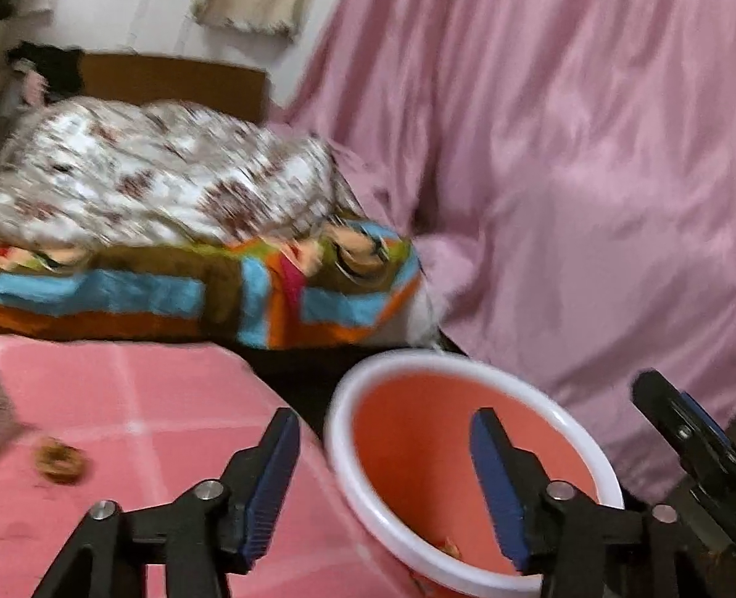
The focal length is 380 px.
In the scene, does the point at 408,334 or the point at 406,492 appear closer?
the point at 406,492

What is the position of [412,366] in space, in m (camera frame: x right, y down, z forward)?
(0.045, 0.069, 0.380)

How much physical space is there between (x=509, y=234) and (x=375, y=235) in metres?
0.347

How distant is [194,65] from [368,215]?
1.850 meters

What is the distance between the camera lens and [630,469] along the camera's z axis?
0.436m

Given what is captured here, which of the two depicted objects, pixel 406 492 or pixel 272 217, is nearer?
pixel 406 492

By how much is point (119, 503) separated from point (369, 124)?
1485 mm

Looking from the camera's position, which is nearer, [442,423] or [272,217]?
[442,423]

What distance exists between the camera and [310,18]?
1923 mm

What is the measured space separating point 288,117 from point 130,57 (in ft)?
3.806

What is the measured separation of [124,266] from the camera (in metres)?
0.484

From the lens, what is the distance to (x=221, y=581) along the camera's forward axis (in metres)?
0.049

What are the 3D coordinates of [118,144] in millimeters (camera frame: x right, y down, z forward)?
(-701, -441, 828)

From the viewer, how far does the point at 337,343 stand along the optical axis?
2.333 ft

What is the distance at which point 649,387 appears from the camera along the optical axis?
125 mm

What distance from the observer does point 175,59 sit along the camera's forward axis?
179.0 cm

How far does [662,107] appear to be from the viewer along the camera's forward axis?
1.489 feet

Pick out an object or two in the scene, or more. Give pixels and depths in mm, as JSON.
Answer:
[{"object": "bucket", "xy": [411, 447], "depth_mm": 410}, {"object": "multicoloured patchwork blanket", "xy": [164, 286], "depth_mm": 520}, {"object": "pink curtain", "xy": [596, 150], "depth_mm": 530}, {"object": "pink checked bed cover", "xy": [133, 397], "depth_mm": 197}, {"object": "floral quilt", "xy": [164, 175], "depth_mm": 734}]
